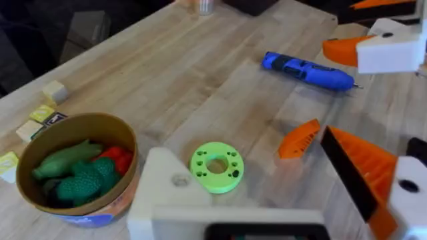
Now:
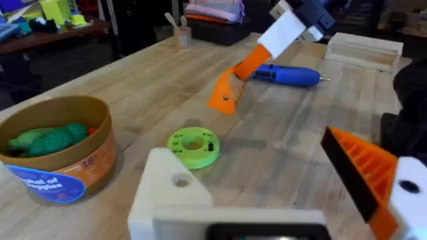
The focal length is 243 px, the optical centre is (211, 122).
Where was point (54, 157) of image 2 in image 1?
[87, 208]
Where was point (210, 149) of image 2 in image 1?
[235, 175]
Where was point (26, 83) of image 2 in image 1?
[21, 20]
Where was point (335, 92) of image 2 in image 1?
[365, 100]
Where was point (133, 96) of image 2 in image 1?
[151, 85]
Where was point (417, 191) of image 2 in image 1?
on the gripper
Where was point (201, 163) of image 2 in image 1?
[225, 189]
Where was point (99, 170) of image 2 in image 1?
[126, 201]
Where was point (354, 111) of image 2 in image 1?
[382, 130]
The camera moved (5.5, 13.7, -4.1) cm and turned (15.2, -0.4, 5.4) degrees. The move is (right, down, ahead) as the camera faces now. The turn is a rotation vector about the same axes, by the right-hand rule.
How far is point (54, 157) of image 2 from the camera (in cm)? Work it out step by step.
Same point in image 1: (87, 208)
Lens distortion: small
With the camera's turn undone = (87, 208) rotated by (-15.2, 0.4, -5.4) degrees = (84, 303)
Shift in y = 303 - 157 = 146 px
Pixels from centre = 303 - 122 = 181 px
Depth = (focal length * move down - pixels from centre * move ahead) / shift = (243 * 13.7 - 181 * (-4.1)) / 146 = (3329.1 - (-742.1)) / 146 = 4071.2 / 146 = 27.9 cm
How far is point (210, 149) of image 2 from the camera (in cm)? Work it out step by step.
Same point in image 1: (235, 175)
Lens distortion: small
With the camera's turn undone = (235, 175) rotated by (-15.2, 0.4, -5.4) degrees = (248, 246)
Shift in y = 246 - 149 = 97 px
Pixels from centre = 246 - 122 = 124 px
Depth = (focal length * move down - pixels from centre * move ahead) / shift = (243 * 13.7 - 124 * (-4.1)) / 97 = (3329.1 - (-508.4)) / 97 = 3837.5 / 97 = 39.6 cm
